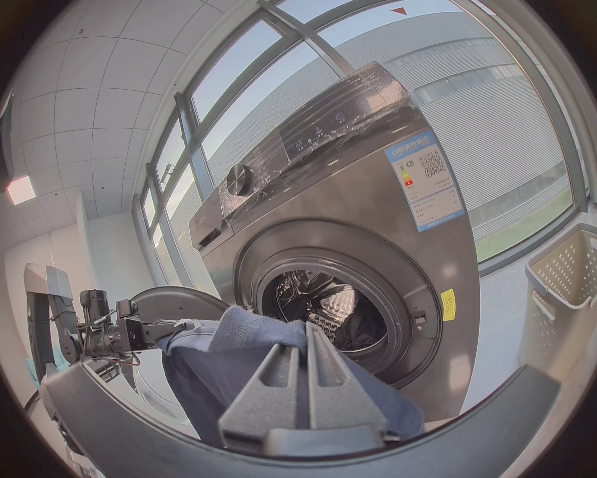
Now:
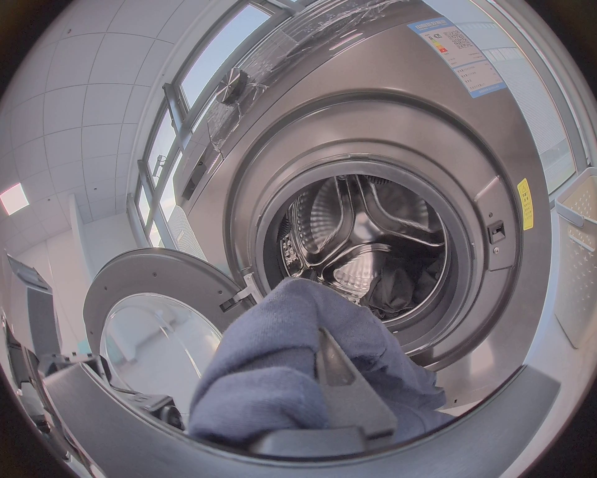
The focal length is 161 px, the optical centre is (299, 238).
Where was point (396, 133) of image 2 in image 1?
[354, 251]
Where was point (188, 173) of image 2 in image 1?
[205, 231]
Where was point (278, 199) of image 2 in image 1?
[273, 273]
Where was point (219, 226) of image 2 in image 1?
[230, 274]
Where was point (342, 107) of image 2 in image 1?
[319, 226]
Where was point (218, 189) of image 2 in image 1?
[229, 251]
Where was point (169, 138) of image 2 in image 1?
[178, 149]
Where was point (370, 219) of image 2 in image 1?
hidden
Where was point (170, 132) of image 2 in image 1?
[180, 143]
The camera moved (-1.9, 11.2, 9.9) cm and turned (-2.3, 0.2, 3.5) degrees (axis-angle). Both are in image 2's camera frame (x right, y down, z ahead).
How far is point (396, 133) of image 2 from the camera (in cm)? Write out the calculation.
Same point in image 1: (354, 251)
Lens distortion: too large to triangulate
Depth by eye ≈ 13.0 cm
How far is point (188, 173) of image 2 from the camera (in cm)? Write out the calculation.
Same point in image 1: (205, 231)
Lens distortion: too large to triangulate
Depth by eye ≈ 27.6 cm
